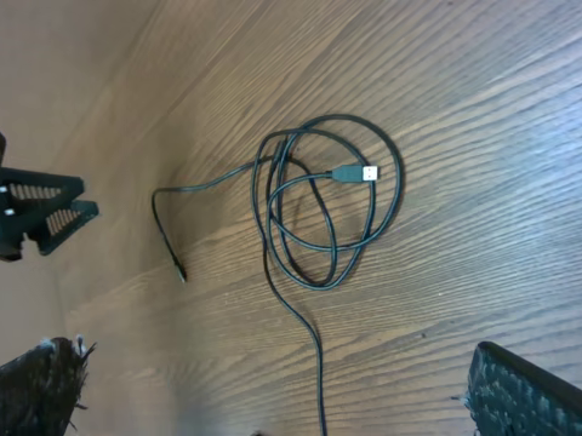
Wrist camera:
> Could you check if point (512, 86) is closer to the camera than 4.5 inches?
No.
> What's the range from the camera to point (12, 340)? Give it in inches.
Around 36.6 inches.
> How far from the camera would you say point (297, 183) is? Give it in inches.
Around 16.7 inches.
